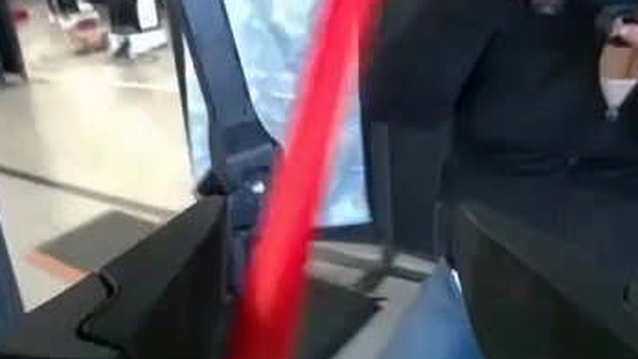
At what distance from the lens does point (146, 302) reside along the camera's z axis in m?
0.069

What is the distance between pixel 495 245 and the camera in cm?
9.1

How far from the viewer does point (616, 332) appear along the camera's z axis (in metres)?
0.065

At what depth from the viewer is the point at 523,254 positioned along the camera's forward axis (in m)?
0.085

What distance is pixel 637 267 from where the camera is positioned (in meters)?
0.511

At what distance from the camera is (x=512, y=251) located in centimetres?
8.6

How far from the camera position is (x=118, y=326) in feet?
0.210

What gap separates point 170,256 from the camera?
0.082m
